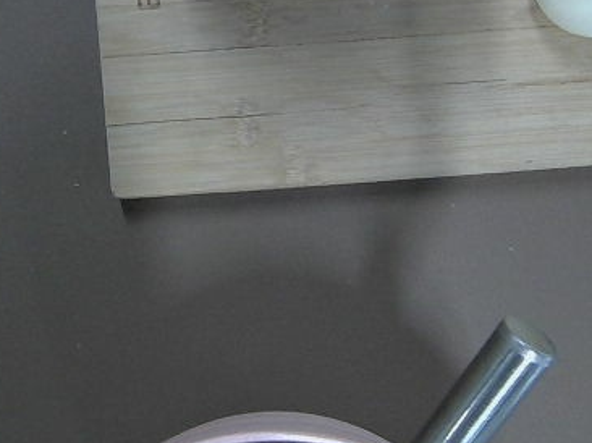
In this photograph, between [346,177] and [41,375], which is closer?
[346,177]

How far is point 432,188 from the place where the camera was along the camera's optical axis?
347 mm

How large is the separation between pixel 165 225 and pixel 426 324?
130 mm

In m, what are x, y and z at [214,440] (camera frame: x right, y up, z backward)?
(-0.028, -0.075, -0.262)

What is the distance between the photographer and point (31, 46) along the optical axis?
34.2cm

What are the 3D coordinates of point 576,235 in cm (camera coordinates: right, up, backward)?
(13.0, -0.6, -34.9)

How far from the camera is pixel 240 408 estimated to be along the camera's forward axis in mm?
360

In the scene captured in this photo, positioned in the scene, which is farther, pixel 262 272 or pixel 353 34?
pixel 262 272

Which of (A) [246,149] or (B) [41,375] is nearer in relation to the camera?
(A) [246,149]

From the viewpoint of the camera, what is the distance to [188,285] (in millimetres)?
354

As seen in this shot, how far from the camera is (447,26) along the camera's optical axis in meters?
0.327

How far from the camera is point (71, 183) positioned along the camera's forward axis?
34.9cm

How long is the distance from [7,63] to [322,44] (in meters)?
0.147

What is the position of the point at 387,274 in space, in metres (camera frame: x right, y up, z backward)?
(0.043, -0.024, -0.352)

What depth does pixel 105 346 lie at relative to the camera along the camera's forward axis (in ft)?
1.174

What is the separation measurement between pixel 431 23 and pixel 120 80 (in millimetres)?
140

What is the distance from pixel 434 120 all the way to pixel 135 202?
143 mm

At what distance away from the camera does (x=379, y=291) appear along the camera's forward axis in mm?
353

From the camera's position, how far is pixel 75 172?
0.348 metres

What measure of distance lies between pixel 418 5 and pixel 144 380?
0.215 meters

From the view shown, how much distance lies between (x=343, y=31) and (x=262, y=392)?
0.172m
